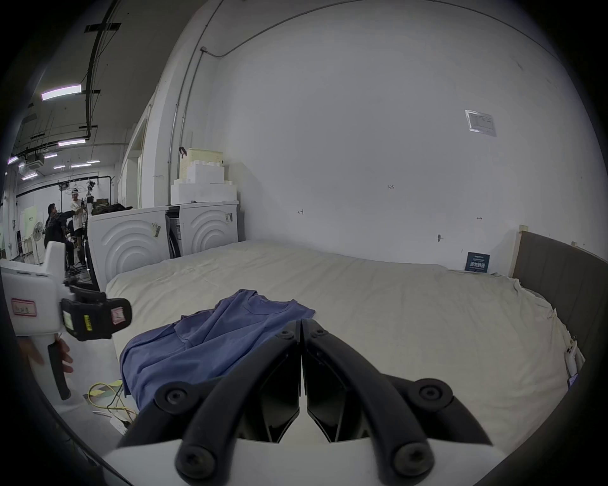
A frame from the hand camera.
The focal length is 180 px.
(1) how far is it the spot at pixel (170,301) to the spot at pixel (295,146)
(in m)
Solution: 1.28m.
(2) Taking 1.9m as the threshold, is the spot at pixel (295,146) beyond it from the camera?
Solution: Nope.
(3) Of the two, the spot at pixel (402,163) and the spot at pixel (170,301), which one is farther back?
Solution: The spot at pixel (402,163).
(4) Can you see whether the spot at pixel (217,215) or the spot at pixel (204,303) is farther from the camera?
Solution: The spot at pixel (217,215).
